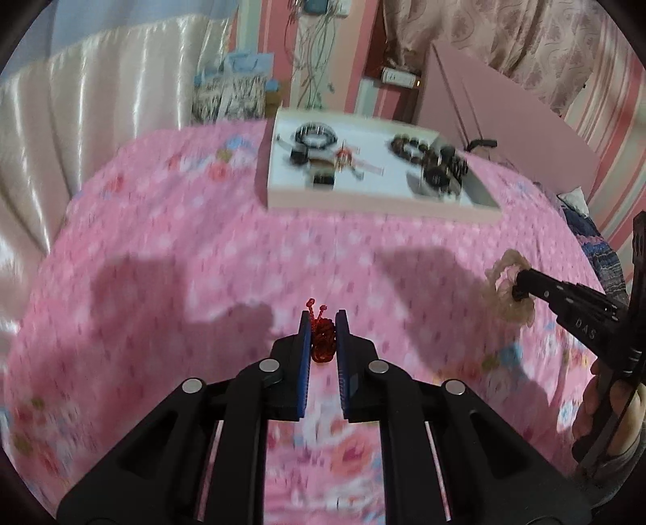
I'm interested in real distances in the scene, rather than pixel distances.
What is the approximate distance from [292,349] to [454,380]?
0.059 metres

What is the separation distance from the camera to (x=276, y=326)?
0.185m

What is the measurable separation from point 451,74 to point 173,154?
1061 mm

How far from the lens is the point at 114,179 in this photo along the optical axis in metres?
0.253

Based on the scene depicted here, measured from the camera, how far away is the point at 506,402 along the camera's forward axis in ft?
0.513

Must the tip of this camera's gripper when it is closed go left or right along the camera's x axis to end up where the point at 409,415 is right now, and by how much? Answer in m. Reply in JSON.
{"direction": "right", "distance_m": 0.023}

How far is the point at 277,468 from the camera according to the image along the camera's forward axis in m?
0.119

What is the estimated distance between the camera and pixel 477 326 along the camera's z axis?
0.208 meters

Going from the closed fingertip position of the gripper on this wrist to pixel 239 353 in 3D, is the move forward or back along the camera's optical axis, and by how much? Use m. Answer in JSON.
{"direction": "forward", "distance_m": 0.036}

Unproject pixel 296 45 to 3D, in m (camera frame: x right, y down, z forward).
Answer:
(-0.106, -0.836, 0.714)

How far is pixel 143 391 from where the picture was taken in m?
0.129

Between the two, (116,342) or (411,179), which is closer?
(116,342)

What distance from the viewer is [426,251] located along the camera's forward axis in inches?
10.29

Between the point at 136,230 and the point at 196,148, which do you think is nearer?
the point at 136,230

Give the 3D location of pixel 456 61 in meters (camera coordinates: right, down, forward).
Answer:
(0.557, -0.819, 0.689)

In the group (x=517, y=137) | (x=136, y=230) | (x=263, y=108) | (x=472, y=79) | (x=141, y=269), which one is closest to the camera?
(x=141, y=269)

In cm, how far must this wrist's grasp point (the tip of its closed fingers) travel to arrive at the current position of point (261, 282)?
9.4

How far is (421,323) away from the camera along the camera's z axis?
204 millimetres

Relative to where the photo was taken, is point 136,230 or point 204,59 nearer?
point 136,230

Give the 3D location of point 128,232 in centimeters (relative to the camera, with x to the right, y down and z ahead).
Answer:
(-20.6, -2.7, 20.5)

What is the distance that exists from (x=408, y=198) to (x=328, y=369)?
0.198m

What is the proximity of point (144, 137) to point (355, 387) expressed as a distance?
1.691 feet

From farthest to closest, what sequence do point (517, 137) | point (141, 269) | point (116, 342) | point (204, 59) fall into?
point (517, 137) → point (204, 59) → point (141, 269) → point (116, 342)

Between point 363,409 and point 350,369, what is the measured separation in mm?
17

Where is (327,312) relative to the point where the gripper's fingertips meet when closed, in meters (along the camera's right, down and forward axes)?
(0.004, 0.010, 0.069)

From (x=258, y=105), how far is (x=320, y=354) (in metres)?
0.678

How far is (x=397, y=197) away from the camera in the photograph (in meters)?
0.262
